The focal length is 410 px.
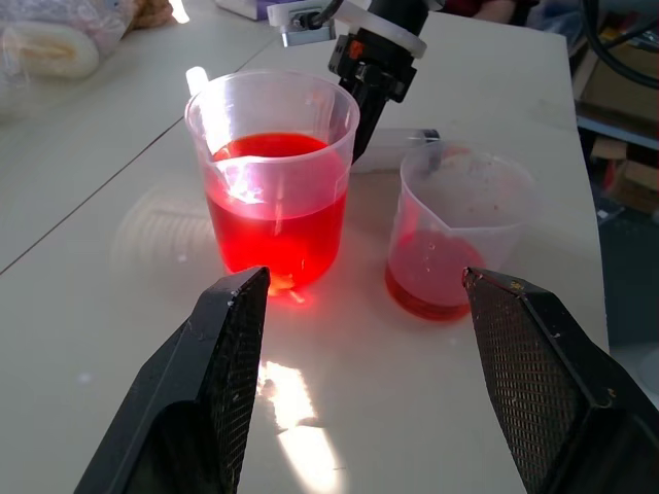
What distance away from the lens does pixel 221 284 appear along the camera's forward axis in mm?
85

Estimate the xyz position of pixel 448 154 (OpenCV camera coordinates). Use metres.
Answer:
(0.074, -0.057, 0.251)

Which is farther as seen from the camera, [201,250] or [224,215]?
[201,250]

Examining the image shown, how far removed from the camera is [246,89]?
244 mm

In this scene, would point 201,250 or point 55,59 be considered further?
point 55,59

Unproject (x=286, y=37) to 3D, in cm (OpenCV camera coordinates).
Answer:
(-2.7, -13.4, 25.9)

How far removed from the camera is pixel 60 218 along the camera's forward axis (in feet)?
1.003

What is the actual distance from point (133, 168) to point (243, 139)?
0.144 metres

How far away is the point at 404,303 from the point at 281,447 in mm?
114

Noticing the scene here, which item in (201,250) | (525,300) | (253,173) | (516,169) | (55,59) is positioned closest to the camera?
(525,300)

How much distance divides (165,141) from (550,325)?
14.91 inches

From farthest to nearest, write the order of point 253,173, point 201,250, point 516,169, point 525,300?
1. point 201,250
2. point 516,169
3. point 253,173
4. point 525,300

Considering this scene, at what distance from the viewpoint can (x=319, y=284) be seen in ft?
0.914

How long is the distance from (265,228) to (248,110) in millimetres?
80

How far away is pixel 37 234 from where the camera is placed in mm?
294

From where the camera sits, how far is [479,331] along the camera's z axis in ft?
0.317

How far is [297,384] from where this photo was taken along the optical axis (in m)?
0.231

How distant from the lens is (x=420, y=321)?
0.867 ft

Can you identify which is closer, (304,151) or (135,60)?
(304,151)

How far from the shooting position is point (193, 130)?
0.219m

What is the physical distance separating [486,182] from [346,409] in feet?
0.530

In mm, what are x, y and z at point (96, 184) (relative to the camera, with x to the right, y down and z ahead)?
(-191, -52, 333)

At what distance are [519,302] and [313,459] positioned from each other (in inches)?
6.52
